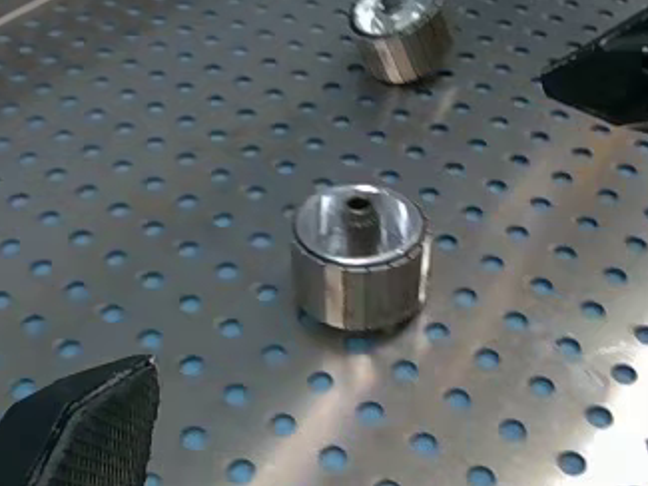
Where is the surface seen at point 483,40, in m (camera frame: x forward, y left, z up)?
(0.344, -0.070, 0.088)

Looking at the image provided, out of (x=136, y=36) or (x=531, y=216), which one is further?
(x=136, y=36)

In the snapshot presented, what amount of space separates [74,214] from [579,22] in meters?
0.23

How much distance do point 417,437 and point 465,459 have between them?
14mm

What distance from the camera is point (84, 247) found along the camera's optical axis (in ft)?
0.86

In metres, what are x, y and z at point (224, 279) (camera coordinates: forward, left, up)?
(0.250, 0.032, -0.012)

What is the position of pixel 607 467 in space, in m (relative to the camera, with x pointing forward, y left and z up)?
(0.197, -0.073, -0.058)

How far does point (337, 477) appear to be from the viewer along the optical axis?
19.9 centimetres

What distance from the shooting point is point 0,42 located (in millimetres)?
347

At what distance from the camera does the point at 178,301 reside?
9.59 inches

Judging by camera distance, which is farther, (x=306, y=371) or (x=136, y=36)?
(x=136, y=36)

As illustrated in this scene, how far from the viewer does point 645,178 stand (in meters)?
0.28

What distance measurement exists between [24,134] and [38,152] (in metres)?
0.01

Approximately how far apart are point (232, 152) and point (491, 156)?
9.6cm

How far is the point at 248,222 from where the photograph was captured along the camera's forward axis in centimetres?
26.8

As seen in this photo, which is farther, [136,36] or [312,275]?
[136,36]

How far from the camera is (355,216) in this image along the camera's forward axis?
22.5 centimetres

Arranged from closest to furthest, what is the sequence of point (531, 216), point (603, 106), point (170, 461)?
point (603, 106) → point (170, 461) → point (531, 216)

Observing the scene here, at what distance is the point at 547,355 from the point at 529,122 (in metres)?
0.11

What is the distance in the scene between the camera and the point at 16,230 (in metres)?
0.27

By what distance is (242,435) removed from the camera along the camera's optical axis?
0.21 meters

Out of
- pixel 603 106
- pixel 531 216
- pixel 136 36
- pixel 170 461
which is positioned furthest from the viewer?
pixel 136 36
